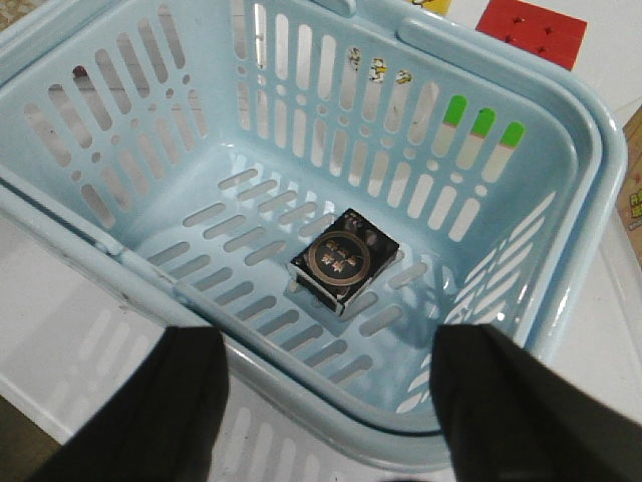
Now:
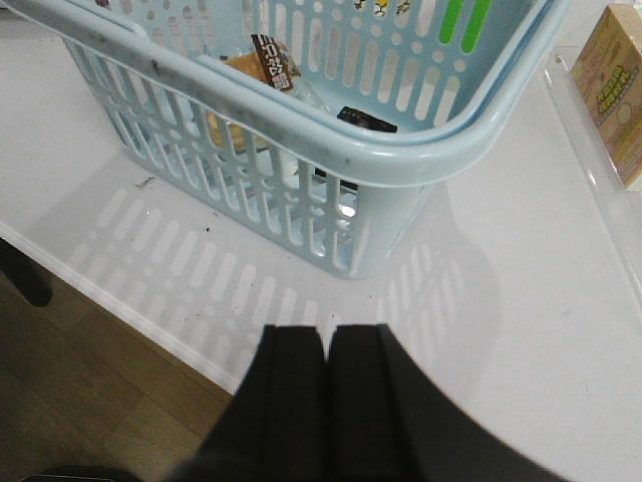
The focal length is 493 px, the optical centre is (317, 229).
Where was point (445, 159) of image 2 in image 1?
hidden
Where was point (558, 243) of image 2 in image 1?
[584, 379]
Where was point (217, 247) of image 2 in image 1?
hidden
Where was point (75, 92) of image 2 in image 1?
hidden
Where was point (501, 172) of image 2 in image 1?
hidden
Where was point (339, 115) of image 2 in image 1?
[345, 225]
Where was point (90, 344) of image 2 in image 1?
hidden
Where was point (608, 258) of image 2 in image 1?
[639, 398]
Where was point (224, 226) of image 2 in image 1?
hidden
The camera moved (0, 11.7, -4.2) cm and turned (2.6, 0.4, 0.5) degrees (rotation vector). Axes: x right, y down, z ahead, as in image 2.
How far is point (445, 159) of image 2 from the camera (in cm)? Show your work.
Match in image 1: hidden, so can't triangulate
Depth: about 21.7 cm
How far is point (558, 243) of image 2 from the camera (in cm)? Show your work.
Match in image 1: (584, 379)
Lens distortion: small
Without the rotation = (584, 379) rotated by (-2.6, -0.4, -0.5) degrees = (585, 401)
Disparity in y = 401 - 243 = 158 px
Pixels from centre = 401 - 229 = 172 px
Depth = (focal length * move down - pixels from centre * move ahead) / disparity = (493 * 11.7 - 172 * (-4.2)) / 158 = (5768.1 - (-722.4)) / 158 = 6490.5 / 158 = 41.1 cm
